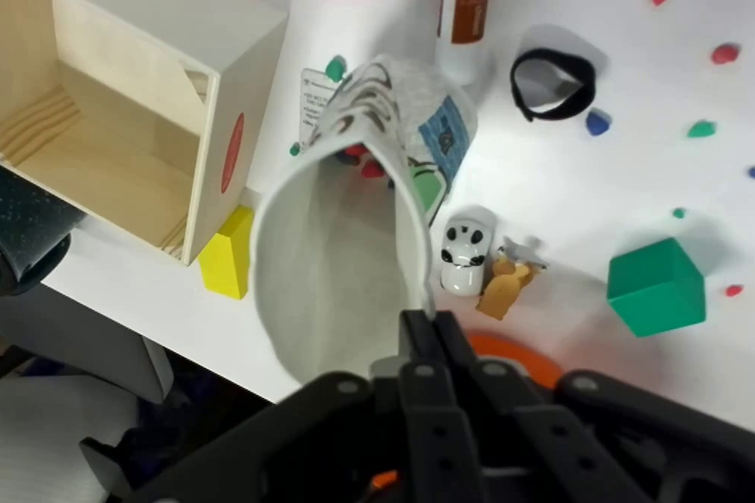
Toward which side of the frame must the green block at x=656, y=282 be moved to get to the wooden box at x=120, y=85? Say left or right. left
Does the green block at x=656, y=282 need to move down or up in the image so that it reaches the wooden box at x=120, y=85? up
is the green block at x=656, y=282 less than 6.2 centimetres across yep
